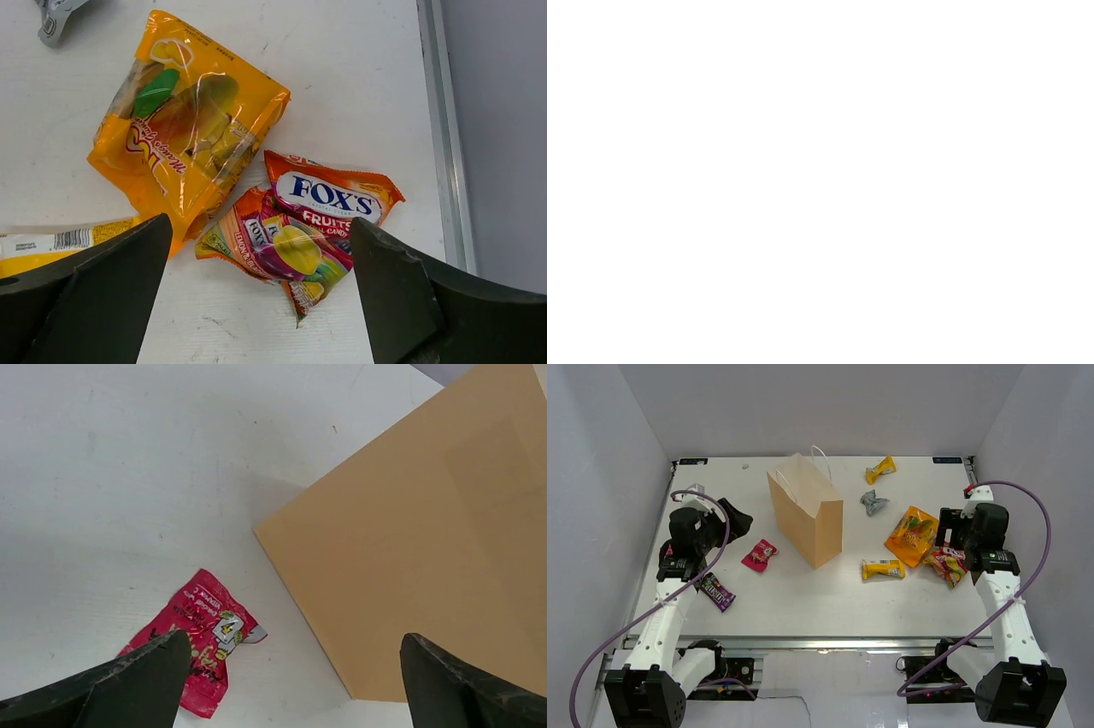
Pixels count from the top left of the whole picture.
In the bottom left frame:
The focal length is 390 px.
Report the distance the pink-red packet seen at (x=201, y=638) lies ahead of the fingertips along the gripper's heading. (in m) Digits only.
0.100

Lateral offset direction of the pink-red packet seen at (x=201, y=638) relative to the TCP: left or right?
left

